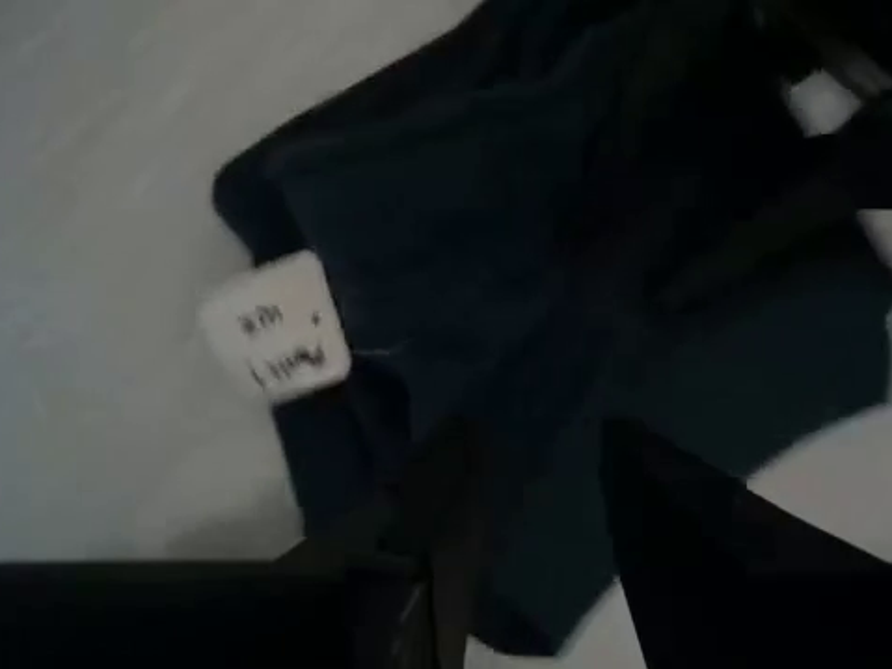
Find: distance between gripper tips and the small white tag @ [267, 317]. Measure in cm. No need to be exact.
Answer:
12
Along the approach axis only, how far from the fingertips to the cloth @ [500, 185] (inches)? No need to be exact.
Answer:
4
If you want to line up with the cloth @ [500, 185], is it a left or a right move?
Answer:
left
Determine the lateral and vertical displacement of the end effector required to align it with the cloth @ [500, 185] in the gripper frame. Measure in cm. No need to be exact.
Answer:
left: 1 and up: 4
